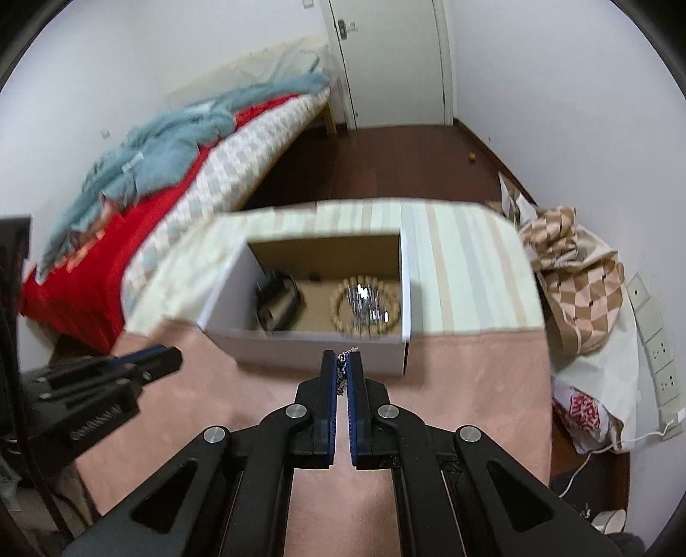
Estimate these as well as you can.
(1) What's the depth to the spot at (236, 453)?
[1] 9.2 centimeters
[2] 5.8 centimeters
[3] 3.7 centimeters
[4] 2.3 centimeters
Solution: 2
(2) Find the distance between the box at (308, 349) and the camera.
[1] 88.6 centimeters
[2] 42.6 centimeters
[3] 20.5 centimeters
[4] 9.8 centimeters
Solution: 3
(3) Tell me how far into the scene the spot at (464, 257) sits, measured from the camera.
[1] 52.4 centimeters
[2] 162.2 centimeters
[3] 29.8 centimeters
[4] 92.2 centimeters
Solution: 3
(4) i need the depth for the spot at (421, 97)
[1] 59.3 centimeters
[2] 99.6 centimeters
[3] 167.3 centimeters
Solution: 3
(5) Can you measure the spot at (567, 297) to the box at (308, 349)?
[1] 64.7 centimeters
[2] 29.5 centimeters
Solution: 1
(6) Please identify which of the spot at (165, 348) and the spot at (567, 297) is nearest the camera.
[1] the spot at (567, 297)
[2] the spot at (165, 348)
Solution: 2
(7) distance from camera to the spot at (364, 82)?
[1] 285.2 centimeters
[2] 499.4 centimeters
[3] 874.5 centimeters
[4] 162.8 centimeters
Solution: 4
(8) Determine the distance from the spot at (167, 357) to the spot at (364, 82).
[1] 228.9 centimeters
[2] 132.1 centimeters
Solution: 1
